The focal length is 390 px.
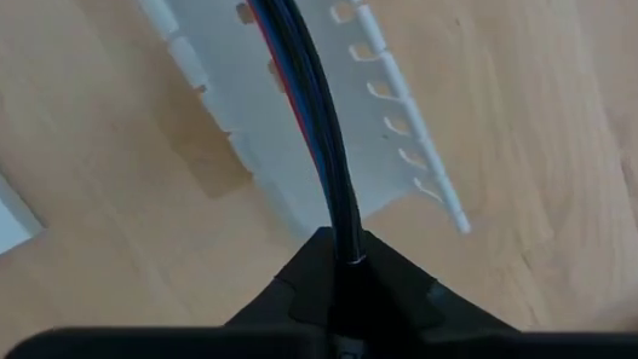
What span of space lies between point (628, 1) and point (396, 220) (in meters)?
0.139

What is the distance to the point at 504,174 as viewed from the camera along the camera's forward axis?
0.604ft

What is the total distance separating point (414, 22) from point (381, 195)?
7.2cm

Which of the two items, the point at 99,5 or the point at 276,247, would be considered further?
the point at 276,247

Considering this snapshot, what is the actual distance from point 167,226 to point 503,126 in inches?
5.93

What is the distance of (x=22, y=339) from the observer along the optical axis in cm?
15.9

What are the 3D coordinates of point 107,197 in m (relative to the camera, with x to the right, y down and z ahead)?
(-0.082, 0.007, 0.150)

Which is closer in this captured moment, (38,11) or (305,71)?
(305,71)

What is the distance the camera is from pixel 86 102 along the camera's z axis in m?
0.139

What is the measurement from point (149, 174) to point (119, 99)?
0.030 metres

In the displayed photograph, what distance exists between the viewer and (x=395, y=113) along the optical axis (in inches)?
6.40

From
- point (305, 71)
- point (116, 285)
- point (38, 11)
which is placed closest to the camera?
point (305, 71)

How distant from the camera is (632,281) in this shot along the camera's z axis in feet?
0.725

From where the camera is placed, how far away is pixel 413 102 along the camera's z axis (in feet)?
0.534

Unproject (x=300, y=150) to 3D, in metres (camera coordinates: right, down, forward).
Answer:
(-0.008, -0.012, 0.161)

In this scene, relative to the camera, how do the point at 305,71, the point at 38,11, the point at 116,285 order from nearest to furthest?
the point at 305,71 < the point at 38,11 < the point at 116,285

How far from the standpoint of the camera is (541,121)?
0.181m

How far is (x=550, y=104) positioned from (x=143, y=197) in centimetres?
18.0

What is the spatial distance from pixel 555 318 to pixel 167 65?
0.757ft

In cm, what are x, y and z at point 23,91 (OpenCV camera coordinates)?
(-10.4, -3.1, 13.4)

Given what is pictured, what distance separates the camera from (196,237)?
0.531 ft

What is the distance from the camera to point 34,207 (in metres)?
0.146

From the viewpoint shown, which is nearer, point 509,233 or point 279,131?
point 279,131
